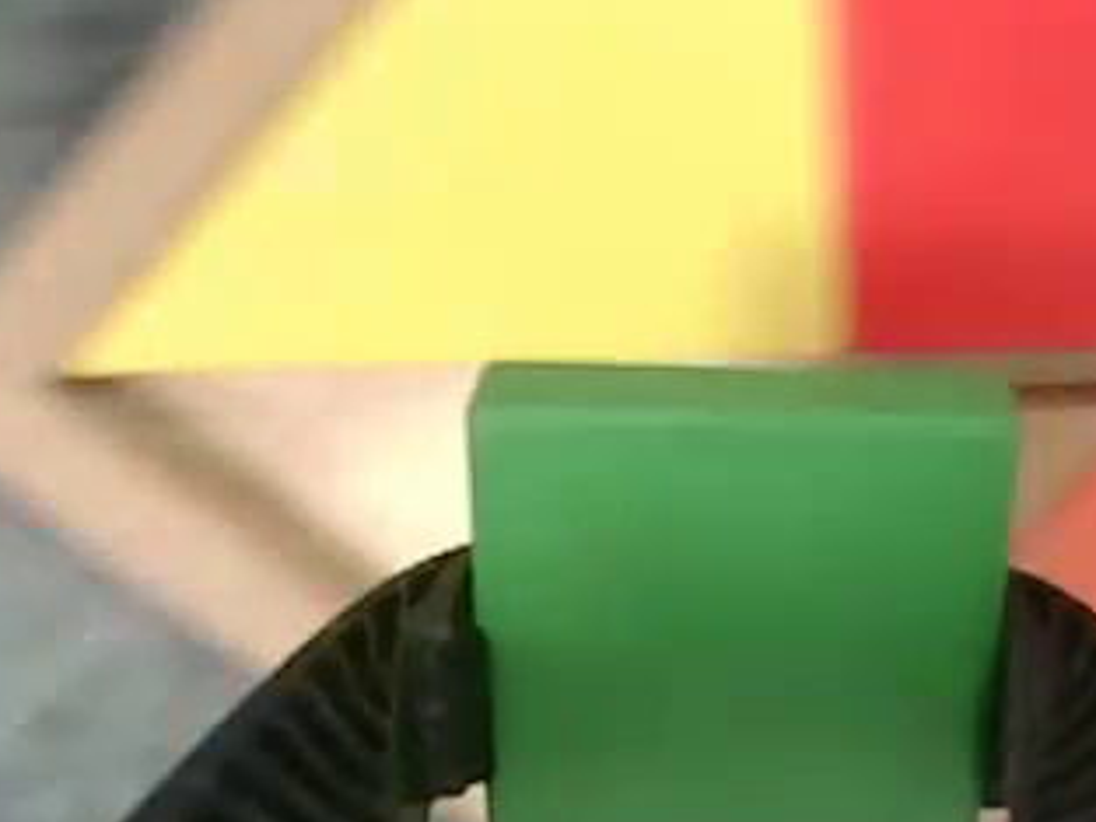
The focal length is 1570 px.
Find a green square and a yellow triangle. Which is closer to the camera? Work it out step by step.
Green square: pixel (740, 571), depth ~ 11.5 cm
Yellow triangle: pixel (562, 152), depth ~ 14.7 cm
Compare the depths: 11.5 < 14.7
Closer to the camera: green square
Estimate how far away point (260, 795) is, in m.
0.096
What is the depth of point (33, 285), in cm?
14.5
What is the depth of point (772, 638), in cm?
11.7
